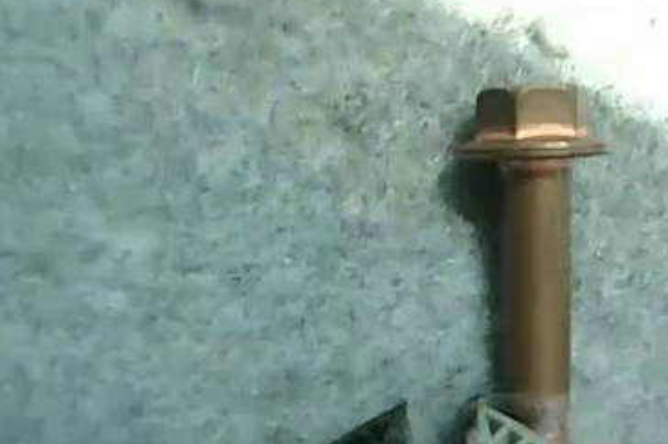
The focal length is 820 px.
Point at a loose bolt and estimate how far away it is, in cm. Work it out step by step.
Location: (533, 259)
Endpoints: (499, 381), (539, 86)
Size in the image = √((539 - 499)² + (381 - 86)²) = 298 px
Actual size ≈ 4.3 cm
Depth = focal length × actual size / size in the image = 820 × 4.3 / 298 = 11.8 cm
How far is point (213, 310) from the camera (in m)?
0.108
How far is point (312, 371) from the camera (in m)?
0.113
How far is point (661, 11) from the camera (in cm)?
13.1
